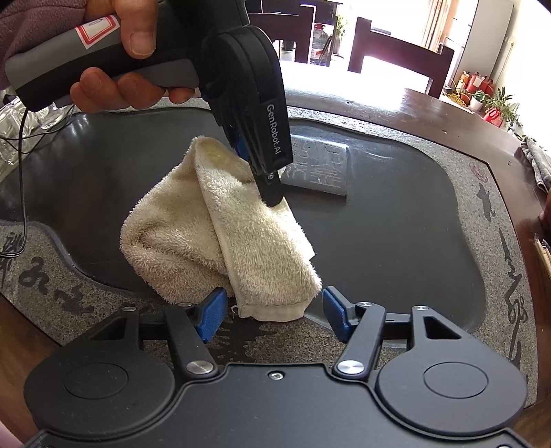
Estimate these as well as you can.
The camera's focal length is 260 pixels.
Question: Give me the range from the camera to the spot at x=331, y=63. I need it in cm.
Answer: 207.6 cm.

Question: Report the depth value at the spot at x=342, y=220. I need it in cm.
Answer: 24.3 cm.

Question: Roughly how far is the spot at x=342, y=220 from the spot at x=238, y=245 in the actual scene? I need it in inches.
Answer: 4.9 in.

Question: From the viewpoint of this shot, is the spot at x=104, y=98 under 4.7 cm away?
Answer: No.

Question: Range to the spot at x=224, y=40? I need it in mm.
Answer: 92 mm.

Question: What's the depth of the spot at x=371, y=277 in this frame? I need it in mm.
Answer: 211 mm.

